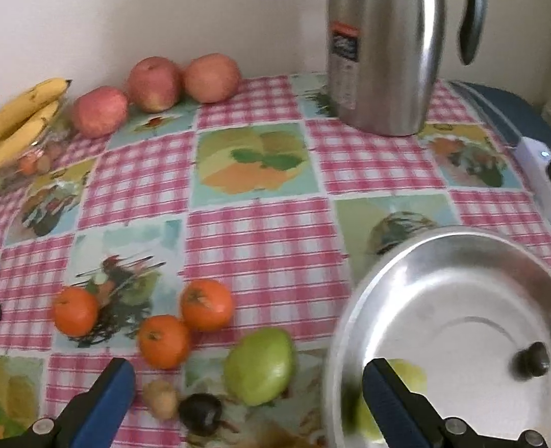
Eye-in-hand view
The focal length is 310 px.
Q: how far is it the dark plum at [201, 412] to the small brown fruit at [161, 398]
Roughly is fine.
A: about 26 millimeters
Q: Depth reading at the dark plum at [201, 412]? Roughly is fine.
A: about 154 millimeters
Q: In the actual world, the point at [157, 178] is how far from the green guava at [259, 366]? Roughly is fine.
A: about 220 millimeters
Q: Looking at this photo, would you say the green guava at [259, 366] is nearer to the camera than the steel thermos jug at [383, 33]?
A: yes
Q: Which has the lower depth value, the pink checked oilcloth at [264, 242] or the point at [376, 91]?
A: the pink checked oilcloth at [264, 242]
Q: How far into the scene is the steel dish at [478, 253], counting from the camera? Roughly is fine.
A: about 210 millimeters
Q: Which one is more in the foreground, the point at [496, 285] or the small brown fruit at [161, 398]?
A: the small brown fruit at [161, 398]
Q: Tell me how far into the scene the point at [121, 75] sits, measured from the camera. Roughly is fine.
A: about 389 millimeters
